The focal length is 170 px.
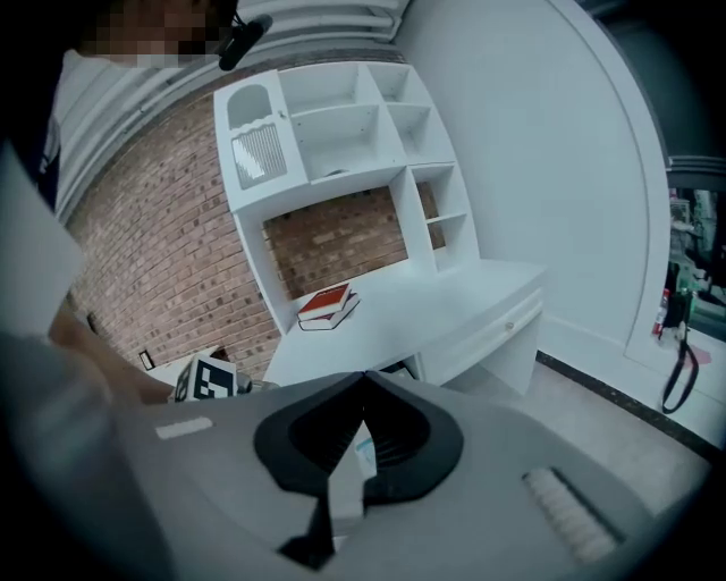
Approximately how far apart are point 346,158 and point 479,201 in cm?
81.0

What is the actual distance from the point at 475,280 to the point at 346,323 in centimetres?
49.0

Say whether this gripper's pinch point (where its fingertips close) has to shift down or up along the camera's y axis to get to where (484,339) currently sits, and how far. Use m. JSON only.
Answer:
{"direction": "down", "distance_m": 0.090}

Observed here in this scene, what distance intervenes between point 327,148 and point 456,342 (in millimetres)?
998

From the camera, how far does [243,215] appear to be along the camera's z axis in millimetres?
542

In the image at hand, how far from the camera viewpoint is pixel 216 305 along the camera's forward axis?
2.589 feet

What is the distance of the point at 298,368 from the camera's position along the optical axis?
1.309 feet

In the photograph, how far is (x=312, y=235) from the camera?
2.818 ft

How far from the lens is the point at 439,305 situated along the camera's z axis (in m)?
0.491

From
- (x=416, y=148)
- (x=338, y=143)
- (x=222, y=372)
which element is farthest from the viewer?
(x=416, y=148)

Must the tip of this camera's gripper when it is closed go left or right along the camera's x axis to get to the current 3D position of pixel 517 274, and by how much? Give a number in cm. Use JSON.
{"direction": "right", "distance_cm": 55.2}

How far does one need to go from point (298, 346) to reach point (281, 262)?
0.522 meters

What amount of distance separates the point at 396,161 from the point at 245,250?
0.698 m

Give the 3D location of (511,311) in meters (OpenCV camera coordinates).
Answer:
(0.433, 0.070, 0.422)

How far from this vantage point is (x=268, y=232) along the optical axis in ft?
2.623

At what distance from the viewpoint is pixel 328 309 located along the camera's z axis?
0.561 meters

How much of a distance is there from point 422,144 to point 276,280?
3.401ft

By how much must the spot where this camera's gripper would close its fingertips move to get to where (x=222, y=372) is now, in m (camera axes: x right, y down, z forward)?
(-0.188, 0.062, 0.072)

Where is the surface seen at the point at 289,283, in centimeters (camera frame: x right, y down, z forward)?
(-41.3, -2.7, 87.9)

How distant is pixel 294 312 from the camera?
2.640 ft

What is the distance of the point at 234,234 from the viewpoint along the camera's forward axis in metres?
0.753

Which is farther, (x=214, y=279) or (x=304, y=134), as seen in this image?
(x=214, y=279)

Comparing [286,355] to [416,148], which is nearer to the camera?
[286,355]

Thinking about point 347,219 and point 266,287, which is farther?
point 347,219

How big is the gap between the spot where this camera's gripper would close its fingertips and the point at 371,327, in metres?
0.399

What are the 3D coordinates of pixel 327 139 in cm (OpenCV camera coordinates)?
(-19.5, -74.2, 68.3)

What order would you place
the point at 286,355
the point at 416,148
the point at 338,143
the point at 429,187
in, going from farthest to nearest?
the point at 429,187
the point at 416,148
the point at 338,143
the point at 286,355
